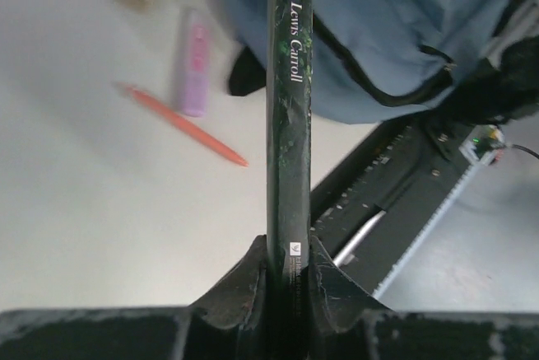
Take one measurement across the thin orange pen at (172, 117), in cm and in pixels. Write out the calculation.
Real span ≈ 14.9 cm
Edges: (122, 84), (246, 166)
Apparent span = √((246 - 122)² + (166 - 84)²) = 149 px
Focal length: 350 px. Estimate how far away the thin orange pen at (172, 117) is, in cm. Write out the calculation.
Depth = focal length × real span / apparent span = 350 × 14.9 / 149 = 35.0 cm
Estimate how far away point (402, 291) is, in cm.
46.8
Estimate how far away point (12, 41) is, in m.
0.317
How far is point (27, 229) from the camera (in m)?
0.308
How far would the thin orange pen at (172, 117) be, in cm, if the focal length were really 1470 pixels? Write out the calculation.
Depth = focal length × real span / apparent span = 1470 × 14.9 / 149 = 147.0 cm
